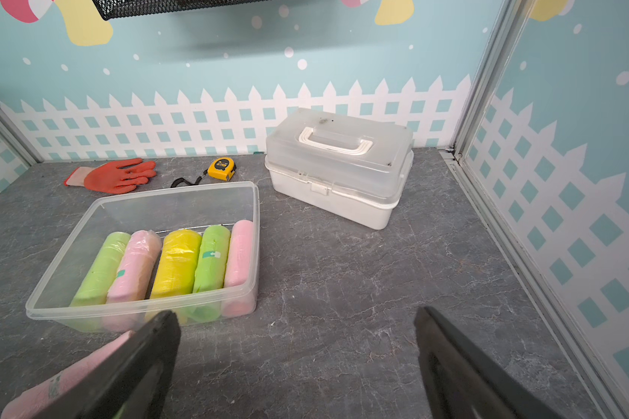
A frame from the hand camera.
How much do the fingers need to go left or right to get in line with the storage box located at 338,162, in metres? Return JSON. Positive means right.
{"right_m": 0.073}
left/right + up/down from the gripper axis to the pink roll located at 47,388
Use metres. Return JSON. Count right and down as positive.
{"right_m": -0.292, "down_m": 0.244}
Which is closer, the yellow roll located at 173,281 or the light green roll located at 97,281, to the gripper fingertips? Return JSON.
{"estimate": "yellow roll"}
